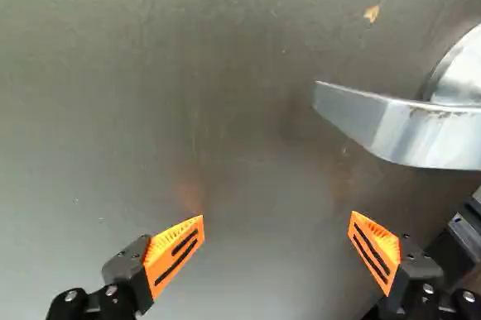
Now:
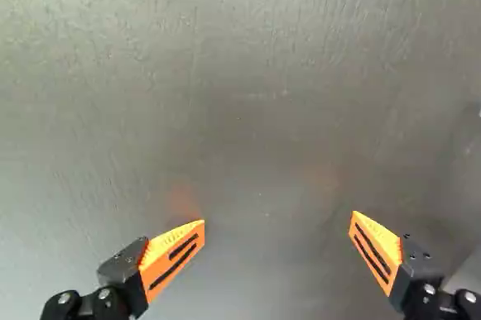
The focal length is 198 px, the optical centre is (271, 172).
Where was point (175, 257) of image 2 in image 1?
on the gripper
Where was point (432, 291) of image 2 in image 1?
on the gripper
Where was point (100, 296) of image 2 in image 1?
on the gripper
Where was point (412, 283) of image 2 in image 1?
on the gripper
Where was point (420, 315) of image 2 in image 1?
on the gripper
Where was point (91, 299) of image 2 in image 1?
on the gripper
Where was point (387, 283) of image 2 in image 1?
on the gripper
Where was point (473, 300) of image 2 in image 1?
on the gripper
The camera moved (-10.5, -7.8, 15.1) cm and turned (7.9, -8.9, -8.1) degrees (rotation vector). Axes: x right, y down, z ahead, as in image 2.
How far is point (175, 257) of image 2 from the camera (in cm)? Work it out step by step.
In image 1: it moves with the camera, so can't triangulate
Estimated depth ≈ 14.2 cm
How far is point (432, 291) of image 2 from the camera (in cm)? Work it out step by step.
In image 1: it moves with the camera, so can't triangulate
Estimated depth ≈ 10.1 cm
